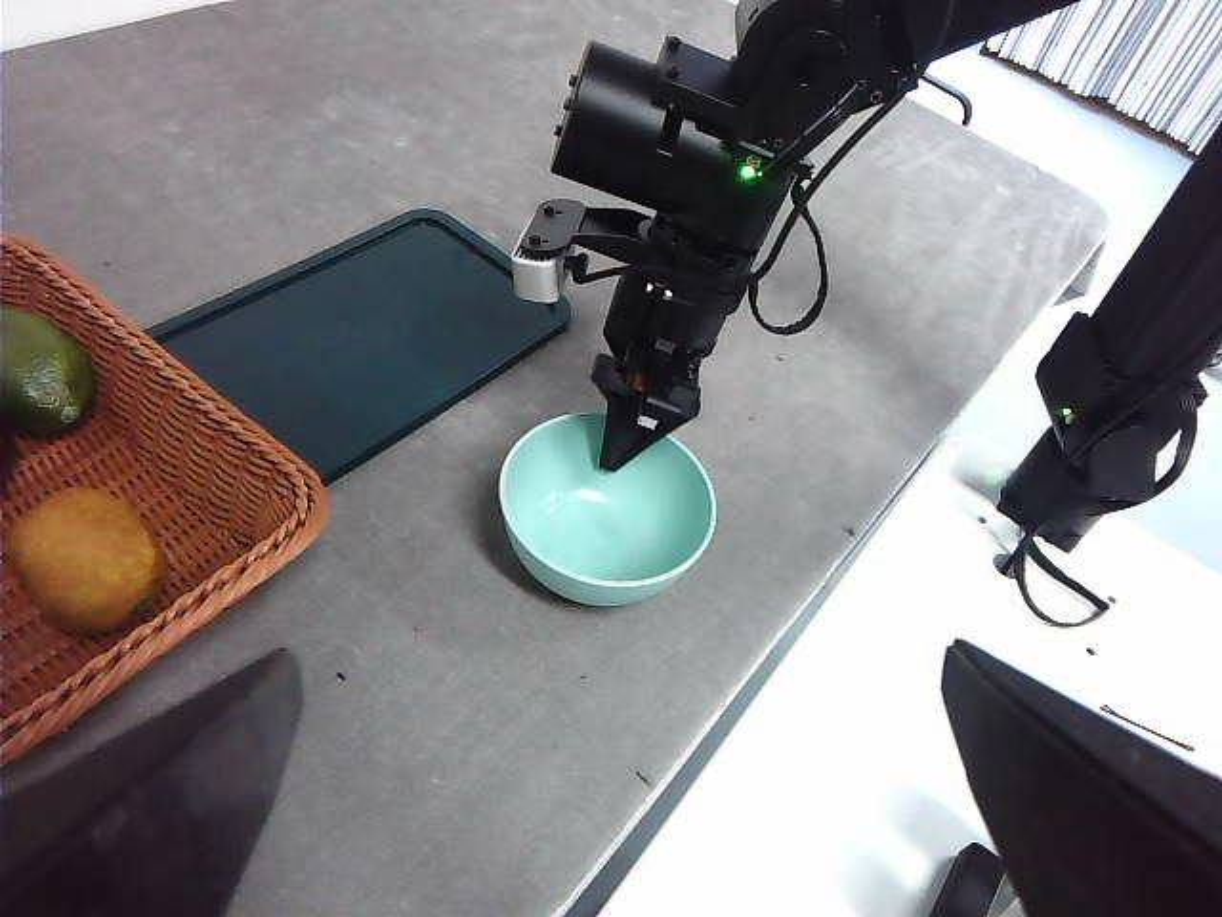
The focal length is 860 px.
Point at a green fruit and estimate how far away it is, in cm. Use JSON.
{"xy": [41, 373], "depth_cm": 44.8}
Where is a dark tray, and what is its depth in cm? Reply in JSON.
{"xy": [354, 325], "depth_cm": 59.3}
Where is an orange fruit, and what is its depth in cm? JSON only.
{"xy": [81, 558], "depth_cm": 38.9}
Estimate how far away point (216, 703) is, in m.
0.103
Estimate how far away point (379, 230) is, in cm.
66.1
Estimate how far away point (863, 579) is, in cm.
54.2
